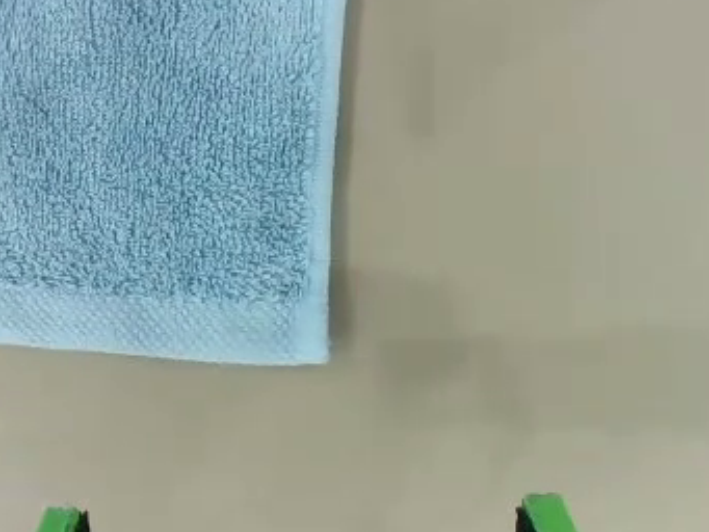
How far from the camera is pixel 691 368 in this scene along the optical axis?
0.209 m

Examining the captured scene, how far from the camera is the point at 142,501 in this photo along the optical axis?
8.98 inches

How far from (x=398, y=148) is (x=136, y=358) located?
0.317 ft

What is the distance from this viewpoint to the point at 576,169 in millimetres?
193

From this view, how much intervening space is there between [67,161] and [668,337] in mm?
177

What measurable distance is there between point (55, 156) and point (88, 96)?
2.0 centimetres

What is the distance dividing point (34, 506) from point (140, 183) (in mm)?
121

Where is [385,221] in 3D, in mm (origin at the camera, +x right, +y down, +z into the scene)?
(8, -12, 198)

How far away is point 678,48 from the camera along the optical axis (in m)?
0.182

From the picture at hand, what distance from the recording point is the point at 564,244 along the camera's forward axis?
0.199m

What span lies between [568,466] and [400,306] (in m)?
0.075

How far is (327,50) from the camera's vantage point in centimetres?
18.6

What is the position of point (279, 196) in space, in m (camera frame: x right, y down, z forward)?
(-0.019, -0.018, 0.197)

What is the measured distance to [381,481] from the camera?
22.3 cm

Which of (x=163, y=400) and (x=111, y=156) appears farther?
(x=163, y=400)

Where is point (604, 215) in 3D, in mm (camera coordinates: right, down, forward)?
(67, -14, 196)

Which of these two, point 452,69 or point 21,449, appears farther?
point 21,449

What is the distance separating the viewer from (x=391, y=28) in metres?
0.184

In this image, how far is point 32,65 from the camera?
0.184 metres

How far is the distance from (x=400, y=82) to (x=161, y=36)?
0.063 metres

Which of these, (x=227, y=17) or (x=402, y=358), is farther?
(x=402, y=358)
